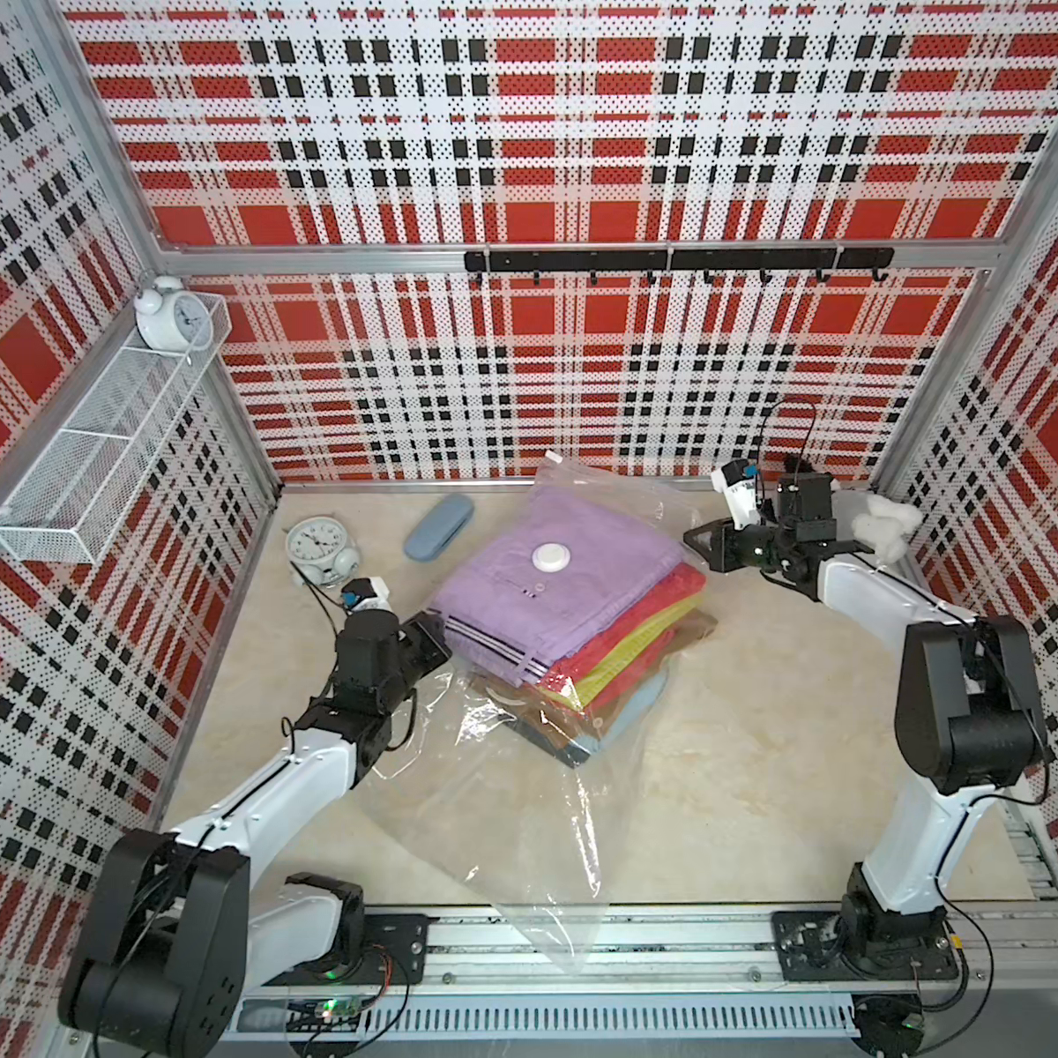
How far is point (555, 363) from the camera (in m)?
1.090
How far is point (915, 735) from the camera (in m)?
0.541
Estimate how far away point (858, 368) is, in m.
1.096
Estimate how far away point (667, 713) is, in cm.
93.3
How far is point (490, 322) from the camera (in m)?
1.024
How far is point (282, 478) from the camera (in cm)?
127.7
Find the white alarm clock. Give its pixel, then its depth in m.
(175, 319), 0.817 m
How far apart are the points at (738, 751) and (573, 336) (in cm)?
68.7
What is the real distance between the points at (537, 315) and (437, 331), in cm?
16.3
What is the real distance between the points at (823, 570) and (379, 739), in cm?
50.2
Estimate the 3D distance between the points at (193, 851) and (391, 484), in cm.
91.4
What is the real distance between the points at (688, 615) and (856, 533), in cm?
31.6
